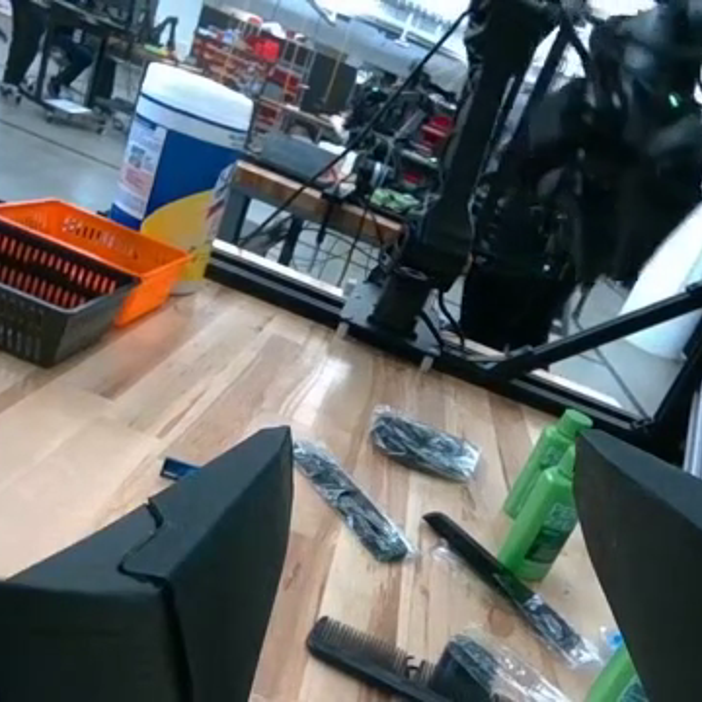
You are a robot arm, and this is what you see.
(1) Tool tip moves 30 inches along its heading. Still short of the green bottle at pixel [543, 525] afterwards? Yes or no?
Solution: No.
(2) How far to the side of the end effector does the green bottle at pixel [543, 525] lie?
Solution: 3.9 inches to the right.
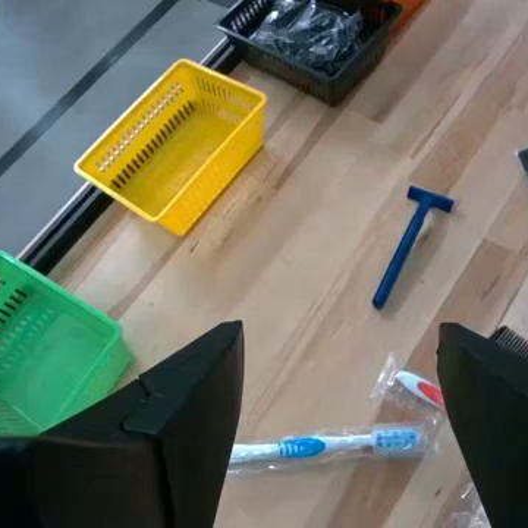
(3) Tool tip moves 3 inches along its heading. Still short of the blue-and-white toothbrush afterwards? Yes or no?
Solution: Yes.
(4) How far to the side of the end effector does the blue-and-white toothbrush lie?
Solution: 2.1 inches to the right.
